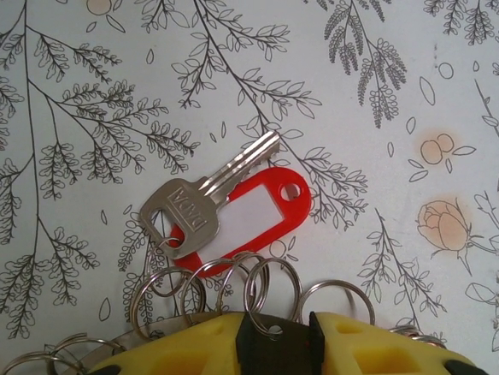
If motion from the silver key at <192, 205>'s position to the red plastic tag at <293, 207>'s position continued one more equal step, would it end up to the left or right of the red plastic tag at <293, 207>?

right

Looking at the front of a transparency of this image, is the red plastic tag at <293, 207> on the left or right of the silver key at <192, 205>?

right

